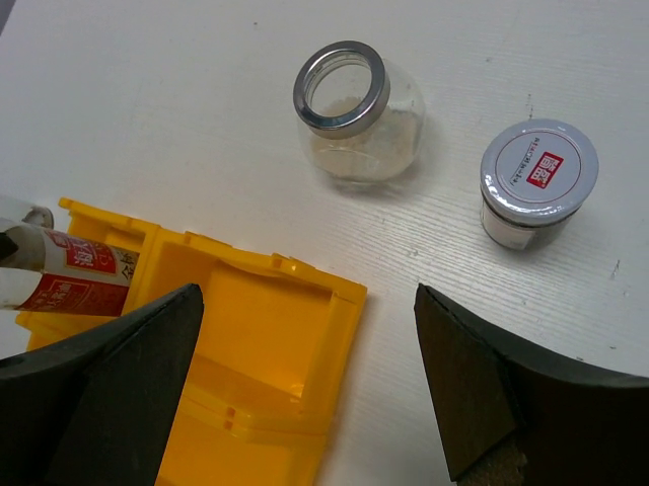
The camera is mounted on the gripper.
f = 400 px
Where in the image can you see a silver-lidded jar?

[537, 172]

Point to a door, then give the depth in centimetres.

no door in this image

